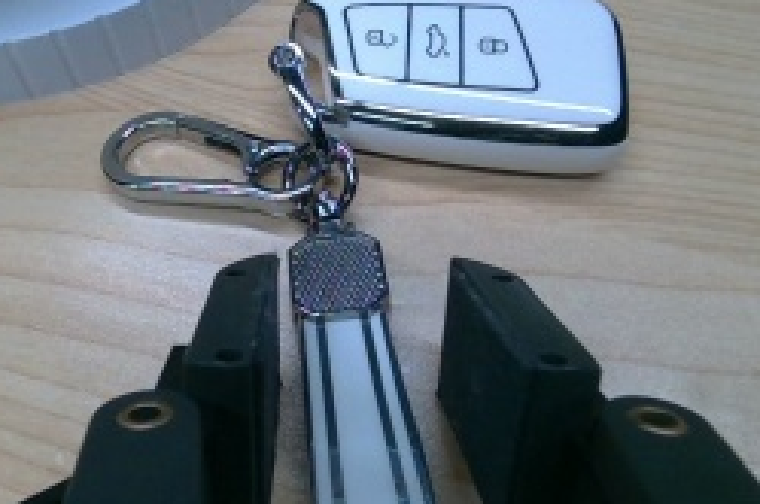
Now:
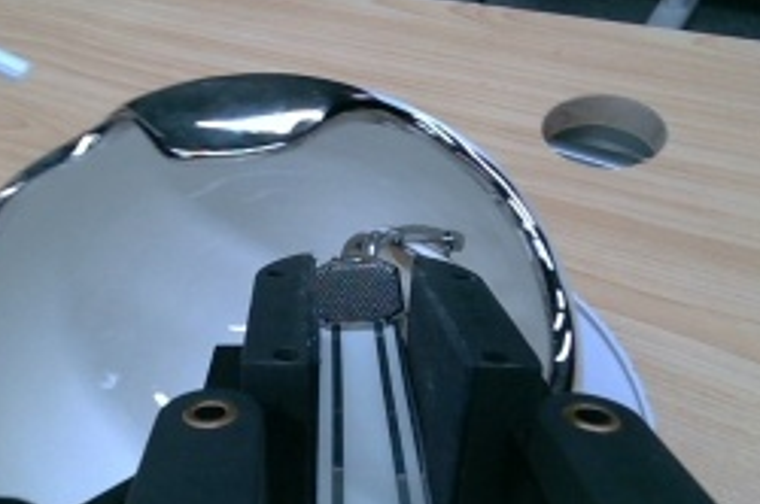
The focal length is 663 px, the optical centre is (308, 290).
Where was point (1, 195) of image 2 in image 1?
out of view
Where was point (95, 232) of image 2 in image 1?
out of view
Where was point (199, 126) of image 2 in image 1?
out of view
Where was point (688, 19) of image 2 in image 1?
out of view
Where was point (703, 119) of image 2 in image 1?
out of view
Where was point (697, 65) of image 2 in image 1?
out of view
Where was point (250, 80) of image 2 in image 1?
out of view
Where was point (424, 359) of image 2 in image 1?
on the gripper
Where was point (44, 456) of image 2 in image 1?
out of view
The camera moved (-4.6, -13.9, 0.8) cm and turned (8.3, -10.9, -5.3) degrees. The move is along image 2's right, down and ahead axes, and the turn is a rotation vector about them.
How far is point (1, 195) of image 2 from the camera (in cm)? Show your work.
Match in image 1: out of view, so can't triangulate
Depth by eye ≈ 14.6 cm
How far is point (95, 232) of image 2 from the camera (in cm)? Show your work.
Match in image 1: out of view, so can't triangulate
Depth by eye ≈ 17.1 cm
